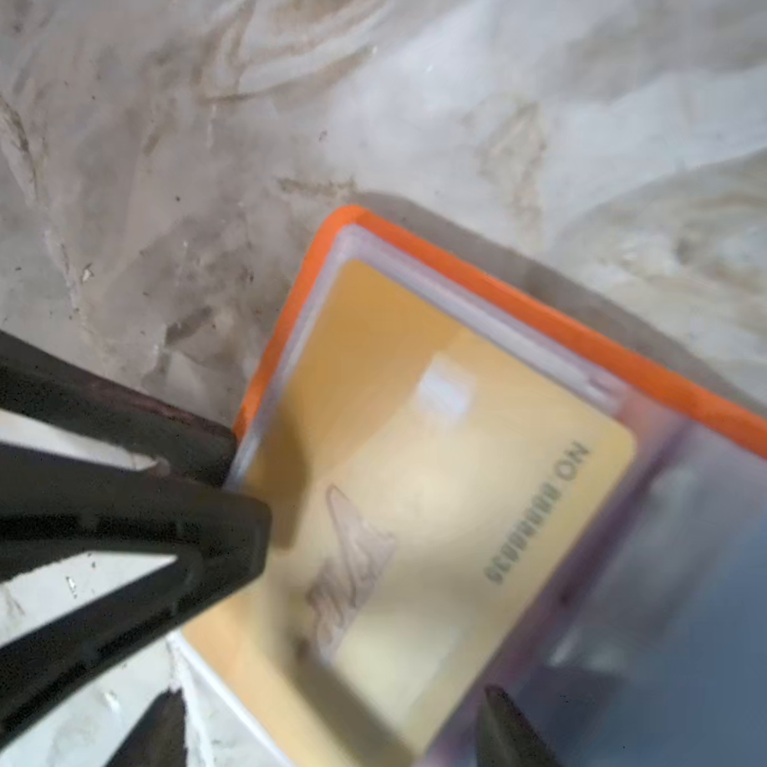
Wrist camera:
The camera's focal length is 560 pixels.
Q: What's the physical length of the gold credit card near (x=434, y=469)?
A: Best guess, 8.3 cm.
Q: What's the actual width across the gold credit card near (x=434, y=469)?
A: I'd estimate 5.5 cm.
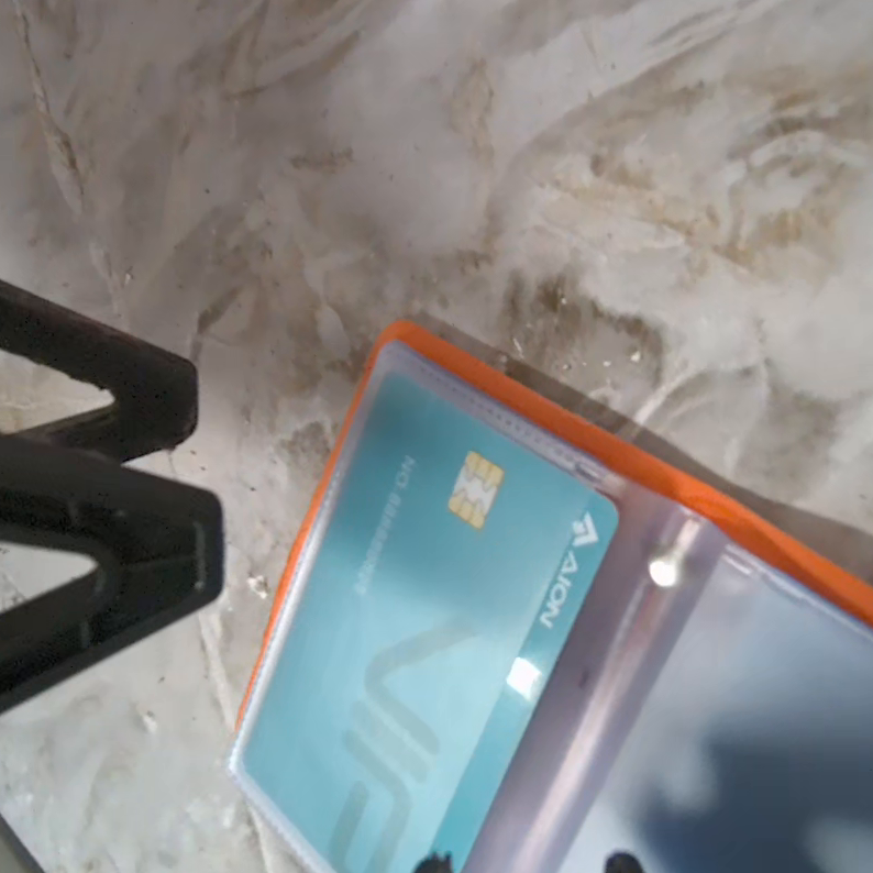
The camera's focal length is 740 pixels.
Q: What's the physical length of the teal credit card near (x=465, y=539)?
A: Best guess, 8.5 cm.
